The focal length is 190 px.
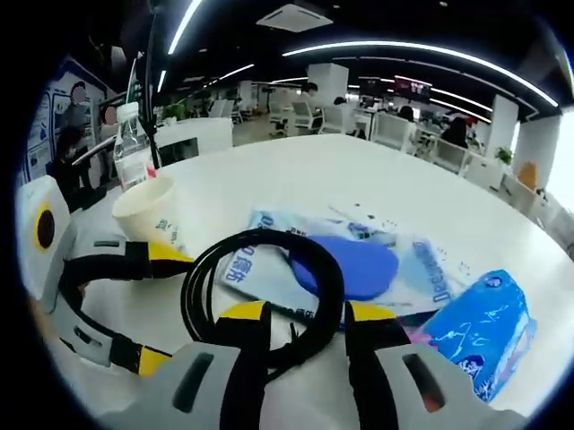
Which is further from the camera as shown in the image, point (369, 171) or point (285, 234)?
point (369, 171)

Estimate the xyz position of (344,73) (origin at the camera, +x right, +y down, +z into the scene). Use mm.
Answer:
(1089, -3810, 3888)

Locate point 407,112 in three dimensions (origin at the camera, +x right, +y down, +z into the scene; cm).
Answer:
(167.0, -168.9, 237.5)

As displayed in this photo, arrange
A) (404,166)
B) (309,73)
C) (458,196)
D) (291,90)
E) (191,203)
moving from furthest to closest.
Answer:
(291,90) → (309,73) → (404,166) → (458,196) → (191,203)

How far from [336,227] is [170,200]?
0.602 feet

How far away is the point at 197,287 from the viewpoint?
0.134 metres

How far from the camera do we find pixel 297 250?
17.7 centimetres

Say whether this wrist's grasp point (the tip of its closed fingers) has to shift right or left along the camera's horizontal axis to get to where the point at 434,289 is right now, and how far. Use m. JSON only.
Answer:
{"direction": "right", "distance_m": 0.107}

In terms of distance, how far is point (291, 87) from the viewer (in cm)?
437.0

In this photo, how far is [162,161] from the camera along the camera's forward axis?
1448mm

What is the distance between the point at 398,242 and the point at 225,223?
222 mm

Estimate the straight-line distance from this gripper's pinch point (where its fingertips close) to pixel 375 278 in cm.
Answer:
6.2

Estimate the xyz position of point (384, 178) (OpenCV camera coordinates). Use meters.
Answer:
(0.190, -0.091, 0.415)

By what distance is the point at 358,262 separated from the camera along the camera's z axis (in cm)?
17.4

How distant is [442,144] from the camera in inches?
72.71

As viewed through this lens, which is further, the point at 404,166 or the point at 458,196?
the point at 404,166

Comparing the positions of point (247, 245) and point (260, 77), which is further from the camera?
point (260, 77)

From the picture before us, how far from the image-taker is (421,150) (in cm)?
238.7

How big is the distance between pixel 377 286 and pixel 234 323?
0.125 m

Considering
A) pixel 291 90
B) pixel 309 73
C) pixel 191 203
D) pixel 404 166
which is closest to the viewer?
pixel 191 203

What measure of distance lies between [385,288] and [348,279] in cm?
3.5

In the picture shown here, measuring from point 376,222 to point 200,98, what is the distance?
6161 millimetres

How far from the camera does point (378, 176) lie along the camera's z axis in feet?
1.380

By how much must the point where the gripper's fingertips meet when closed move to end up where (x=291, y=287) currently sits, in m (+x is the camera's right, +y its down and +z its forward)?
(-0.022, 0.005, 0.027)

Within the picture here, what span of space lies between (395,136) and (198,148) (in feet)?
8.177

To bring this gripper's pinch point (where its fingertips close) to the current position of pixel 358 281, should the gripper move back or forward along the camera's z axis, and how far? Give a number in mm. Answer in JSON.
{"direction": "forward", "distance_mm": 27}

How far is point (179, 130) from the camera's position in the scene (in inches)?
55.36
